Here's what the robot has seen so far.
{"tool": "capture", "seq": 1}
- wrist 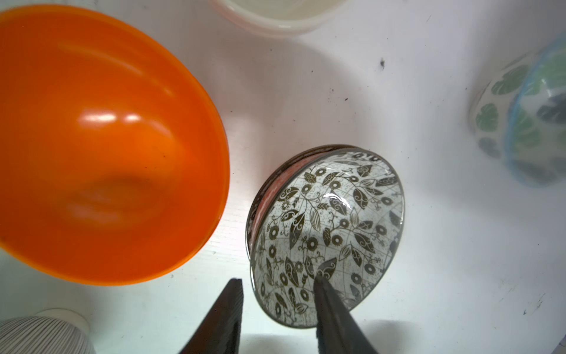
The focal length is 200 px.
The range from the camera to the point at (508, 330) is 341 millimeters.
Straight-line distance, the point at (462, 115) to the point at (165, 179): 282 millimeters.
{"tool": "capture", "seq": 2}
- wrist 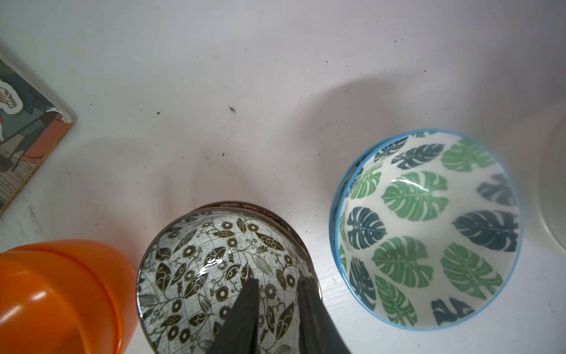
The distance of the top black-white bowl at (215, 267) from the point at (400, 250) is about 160 millimeters.
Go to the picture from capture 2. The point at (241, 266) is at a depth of 169 millimeters.
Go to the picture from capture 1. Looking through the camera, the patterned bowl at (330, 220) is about 174 millimeters away.
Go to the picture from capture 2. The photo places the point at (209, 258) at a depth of 165 millimeters.
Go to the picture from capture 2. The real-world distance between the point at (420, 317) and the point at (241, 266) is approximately 134 millimeters.
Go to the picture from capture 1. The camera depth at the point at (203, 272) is 199 millimeters.
